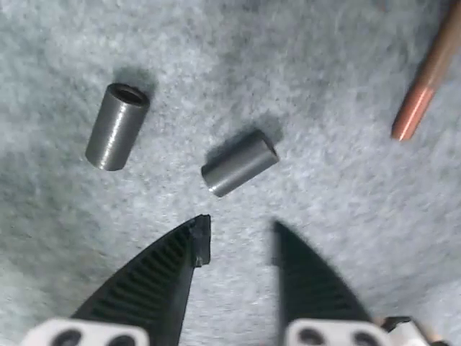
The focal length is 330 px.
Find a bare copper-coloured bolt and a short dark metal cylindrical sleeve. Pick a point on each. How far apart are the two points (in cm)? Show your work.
Bare copper-coloured bolt: pixel (425, 80), depth: about 14.2 cm
Short dark metal cylindrical sleeve: pixel (239, 162), depth: about 15.8 cm
Gap across the image: about 8.7 cm
Depth gap = 15.8 - 14.2 = 1.6 cm
Distance = sqrt(gap across the image^2 + depth gap^2) = sqrt(8.7^2 + 1.6^2) = 8.8 cm
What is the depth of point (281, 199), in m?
0.18
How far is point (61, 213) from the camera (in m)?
0.17
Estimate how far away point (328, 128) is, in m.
0.16
